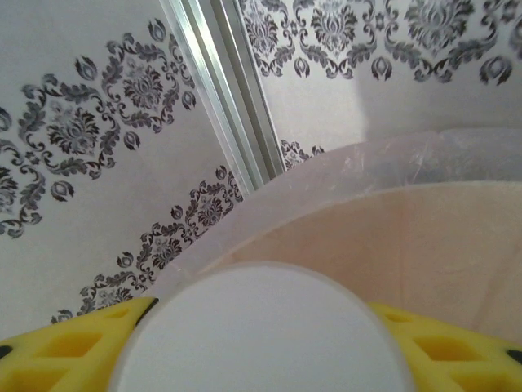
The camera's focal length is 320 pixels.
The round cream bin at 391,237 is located 8.5 cm from the end effector's fingertips.
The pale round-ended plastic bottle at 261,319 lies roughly 3.0 cm from the fingertips.
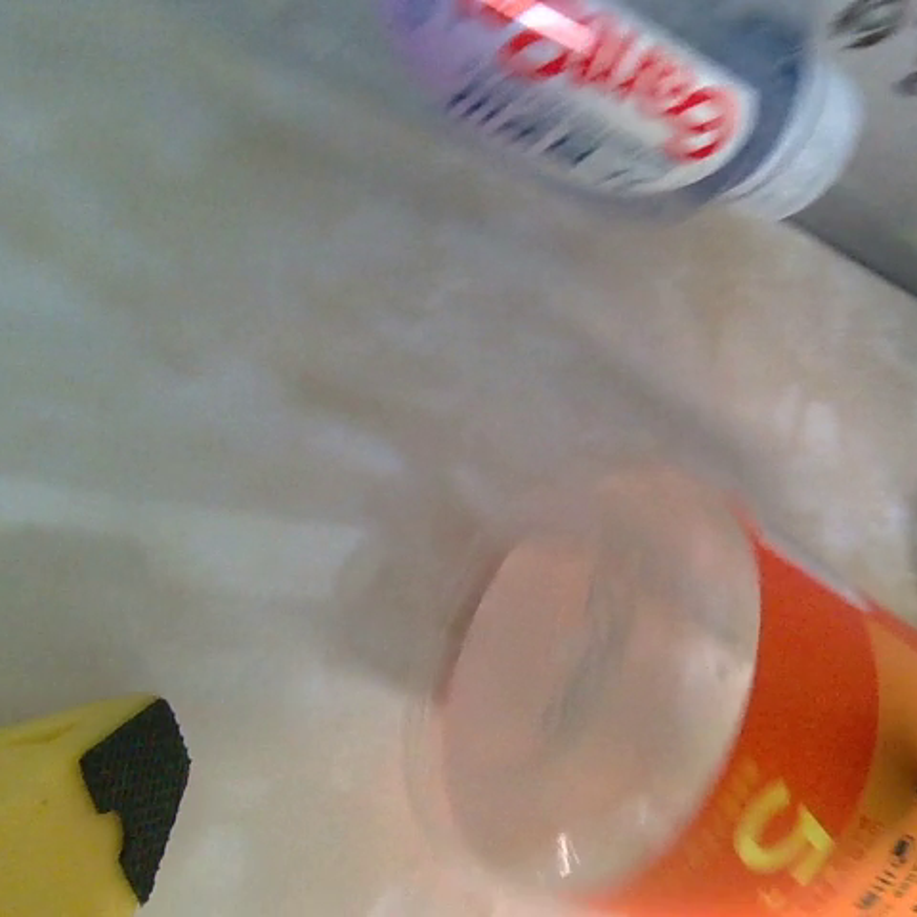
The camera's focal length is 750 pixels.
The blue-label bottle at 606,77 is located 9.1 cm from the end effector's fingertips.
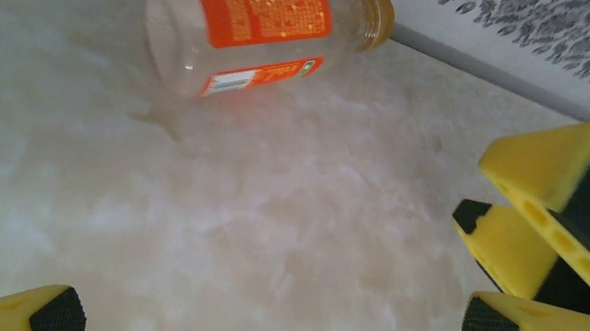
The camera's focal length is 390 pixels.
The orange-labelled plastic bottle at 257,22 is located 12.9 cm from the end effector's fingertips.
